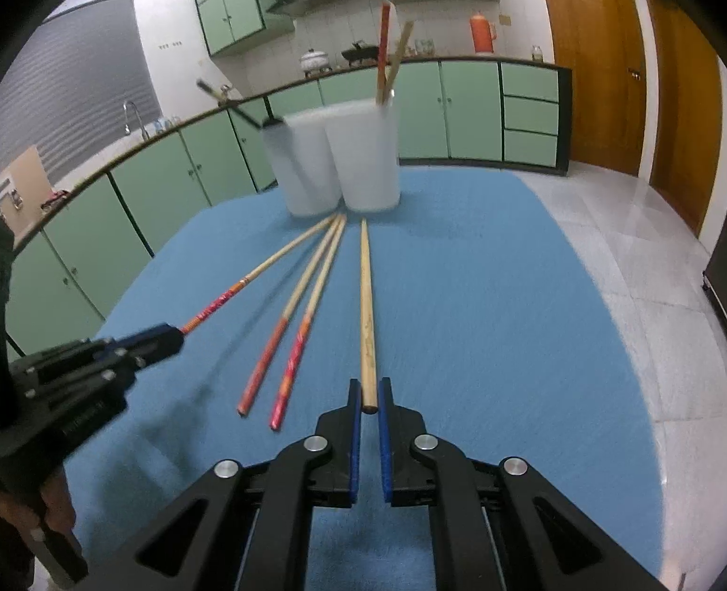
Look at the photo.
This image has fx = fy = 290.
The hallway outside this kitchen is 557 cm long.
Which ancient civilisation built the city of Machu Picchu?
Machu Picchu was built by the Inca.
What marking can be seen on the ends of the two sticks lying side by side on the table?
Red colouring with patterned bands
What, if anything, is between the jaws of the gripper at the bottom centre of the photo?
The end of a thin, pale wooden stick is between its jaws.
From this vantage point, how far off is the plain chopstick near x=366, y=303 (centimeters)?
About 19.1 cm.
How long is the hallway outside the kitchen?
The hallway is 557 cm long.
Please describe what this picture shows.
A gripper reaches over a blue table with chopsticks and a white double holder on it, while another black gripper is at the left and green kitchen cabinets stand behind.
